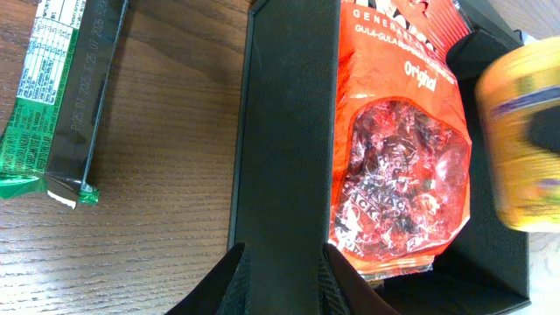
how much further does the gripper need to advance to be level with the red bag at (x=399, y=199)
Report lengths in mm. Roughly 45 mm.
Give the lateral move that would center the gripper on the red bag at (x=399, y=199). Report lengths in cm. Right: 5.8 cm.
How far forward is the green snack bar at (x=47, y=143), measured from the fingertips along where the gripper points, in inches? Roughly 1.2 in.
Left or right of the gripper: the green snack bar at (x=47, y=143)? Left.
